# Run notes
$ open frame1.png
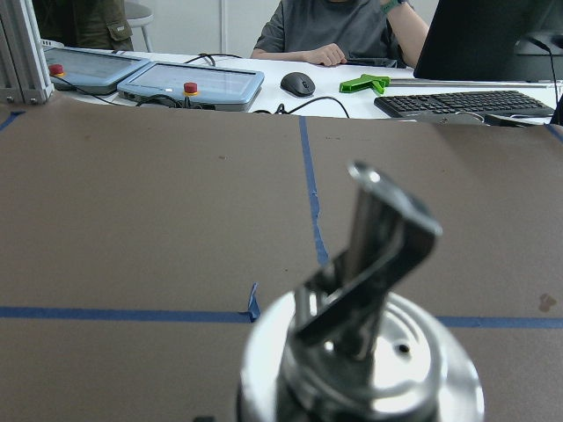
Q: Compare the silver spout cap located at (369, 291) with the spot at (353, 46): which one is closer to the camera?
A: The silver spout cap located at (369, 291).
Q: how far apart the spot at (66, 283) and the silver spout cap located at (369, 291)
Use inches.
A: 11.1 inches.
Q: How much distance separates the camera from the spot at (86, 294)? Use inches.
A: 12.3 inches.
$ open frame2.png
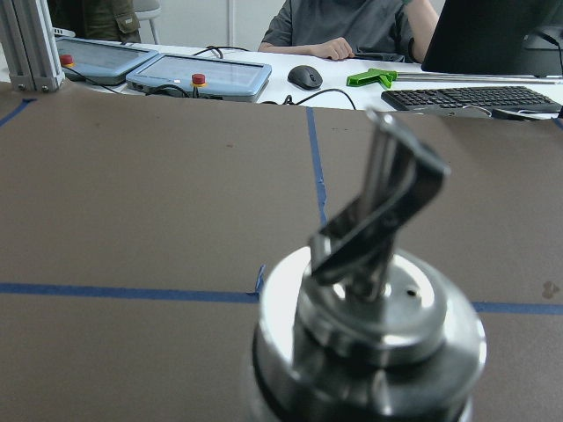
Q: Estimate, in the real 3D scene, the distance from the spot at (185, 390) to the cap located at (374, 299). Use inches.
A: 7.8 inches.
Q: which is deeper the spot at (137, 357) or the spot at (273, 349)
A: The spot at (137, 357).
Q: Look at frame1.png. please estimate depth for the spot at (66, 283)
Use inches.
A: 12.5 inches.
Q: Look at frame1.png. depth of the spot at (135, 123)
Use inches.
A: 22.4 inches.
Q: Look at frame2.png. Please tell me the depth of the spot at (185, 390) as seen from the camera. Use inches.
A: 9.7 inches.
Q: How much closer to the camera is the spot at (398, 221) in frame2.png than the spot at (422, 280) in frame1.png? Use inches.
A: 10.9 inches.
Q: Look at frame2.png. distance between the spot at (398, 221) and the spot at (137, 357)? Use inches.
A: 9.4 inches.
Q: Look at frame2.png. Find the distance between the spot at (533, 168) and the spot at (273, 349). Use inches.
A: 21.8 inches.
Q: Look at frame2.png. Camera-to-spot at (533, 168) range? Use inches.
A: 20.7 inches.
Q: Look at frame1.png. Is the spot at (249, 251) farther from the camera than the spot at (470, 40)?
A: No.
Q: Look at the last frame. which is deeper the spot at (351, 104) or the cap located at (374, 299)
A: The spot at (351, 104).
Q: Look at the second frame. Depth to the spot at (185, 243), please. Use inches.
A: 14.0 inches.
